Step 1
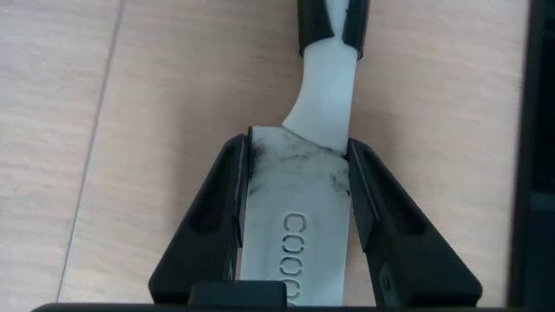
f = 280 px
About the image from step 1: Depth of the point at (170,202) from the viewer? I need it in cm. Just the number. 15.2
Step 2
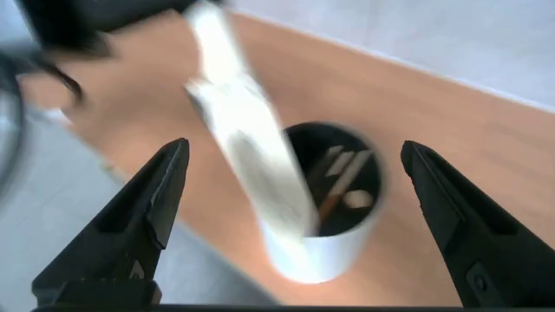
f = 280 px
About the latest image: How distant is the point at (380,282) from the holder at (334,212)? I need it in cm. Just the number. 23.1
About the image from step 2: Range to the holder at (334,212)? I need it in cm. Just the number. 28.6
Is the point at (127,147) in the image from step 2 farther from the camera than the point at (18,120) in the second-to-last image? yep
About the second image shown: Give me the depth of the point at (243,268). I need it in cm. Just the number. 46.9
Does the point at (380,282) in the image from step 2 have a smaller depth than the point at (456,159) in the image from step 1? nope
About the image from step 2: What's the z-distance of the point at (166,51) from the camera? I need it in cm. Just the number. 87.3
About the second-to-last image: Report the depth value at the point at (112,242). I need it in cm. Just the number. 14.8
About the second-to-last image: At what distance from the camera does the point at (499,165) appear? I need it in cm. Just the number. 16.5
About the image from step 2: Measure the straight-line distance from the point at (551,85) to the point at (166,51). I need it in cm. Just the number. 96.6
